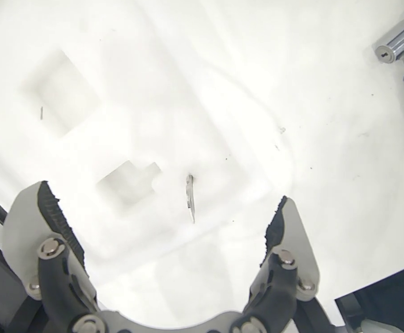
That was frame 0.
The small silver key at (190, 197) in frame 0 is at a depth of 16.9 centimeters.
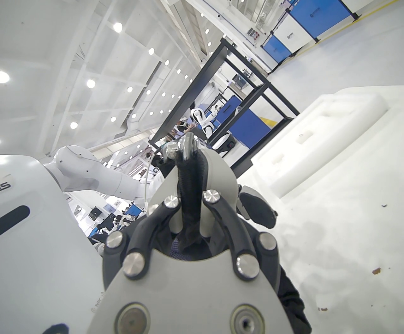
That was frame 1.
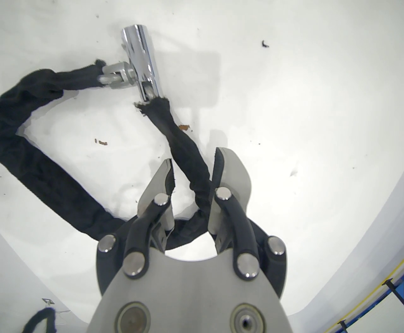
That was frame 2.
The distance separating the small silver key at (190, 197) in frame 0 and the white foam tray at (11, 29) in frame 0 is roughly 17.3 centimeters.
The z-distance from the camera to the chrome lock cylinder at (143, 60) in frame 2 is 10.3 centimeters.
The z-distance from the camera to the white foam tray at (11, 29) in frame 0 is 13.1 centimeters.
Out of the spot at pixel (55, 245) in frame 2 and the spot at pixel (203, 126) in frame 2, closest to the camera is the spot at pixel (203, 126) in frame 2.
